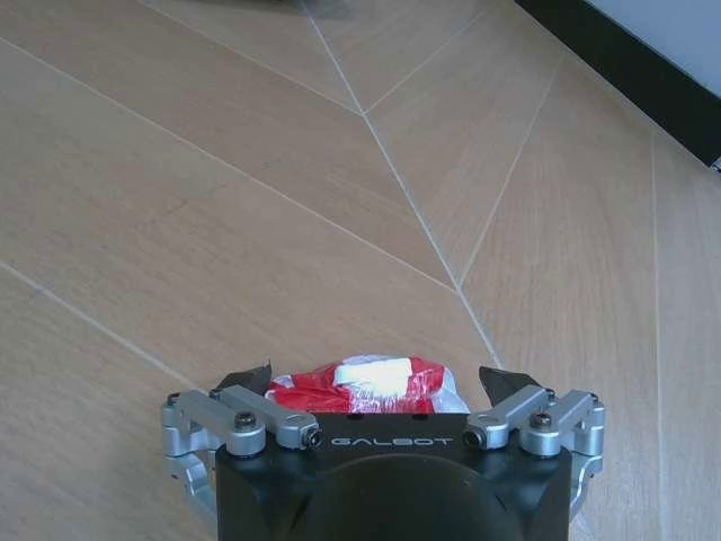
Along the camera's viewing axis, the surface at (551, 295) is 0.329 m out.
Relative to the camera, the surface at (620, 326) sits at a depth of 0.329 m.
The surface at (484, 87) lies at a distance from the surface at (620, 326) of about 0.316 m.
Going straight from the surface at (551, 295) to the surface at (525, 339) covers 0.055 m.
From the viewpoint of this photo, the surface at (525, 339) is 0.294 m away.
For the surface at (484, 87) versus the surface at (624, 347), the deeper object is the surface at (484, 87).
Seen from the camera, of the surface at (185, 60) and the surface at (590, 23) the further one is the surface at (590, 23).
